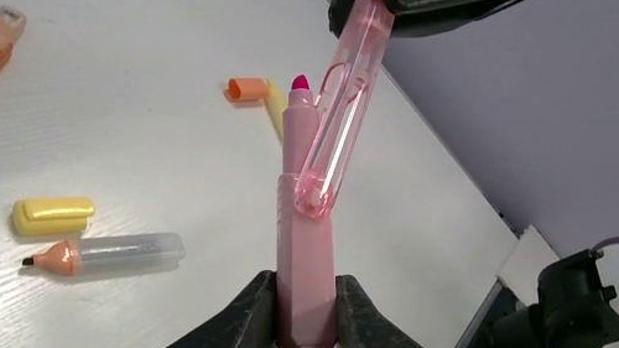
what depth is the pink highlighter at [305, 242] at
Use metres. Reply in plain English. From the lens, the pink highlighter at [305, 242] is about 0.124m away.
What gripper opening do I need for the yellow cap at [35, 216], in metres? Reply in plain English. The yellow cap at [35, 216] is approximately 0.022m in width.
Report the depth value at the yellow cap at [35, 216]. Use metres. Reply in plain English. The scene depth at the yellow cap at [35, 216] is 0.296m.
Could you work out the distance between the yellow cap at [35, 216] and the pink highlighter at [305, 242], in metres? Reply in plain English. distance from the yellow cap at [35, 216] to the pink highlighter at [305, 242] is roughly 0.245m
